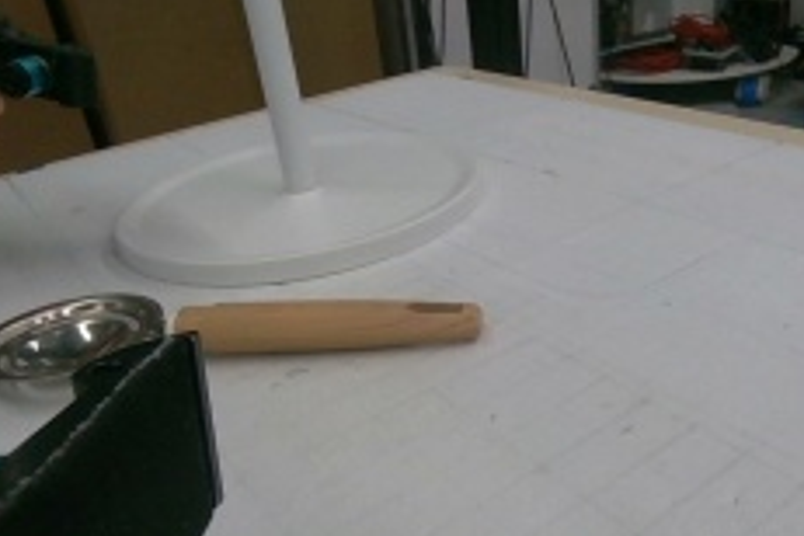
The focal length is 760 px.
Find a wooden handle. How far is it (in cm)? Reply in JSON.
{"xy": [349, 321], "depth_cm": 28.8}
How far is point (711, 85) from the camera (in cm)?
266.5
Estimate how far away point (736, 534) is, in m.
0.196
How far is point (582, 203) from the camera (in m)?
0.410
